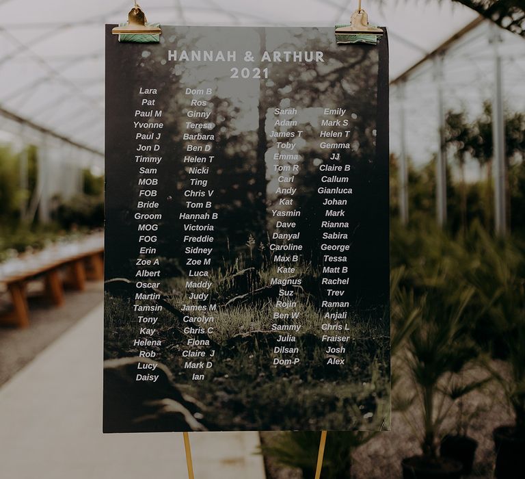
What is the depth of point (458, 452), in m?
2.949
